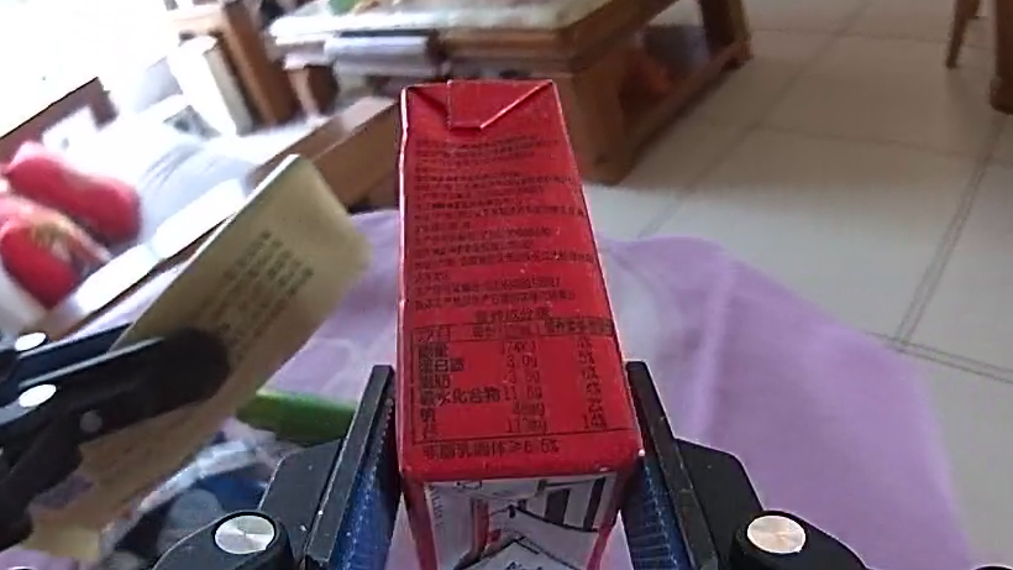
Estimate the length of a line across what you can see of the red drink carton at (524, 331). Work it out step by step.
Real span ≈ 2.9 cm
Edge pixels: (399, 336), (612, 328)
Span in the image = sqrt((612 - 399)^2 + (336 - 328)^2) = 213 px
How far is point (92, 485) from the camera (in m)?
0.177
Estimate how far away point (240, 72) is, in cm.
301.0
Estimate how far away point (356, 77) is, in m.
2.530
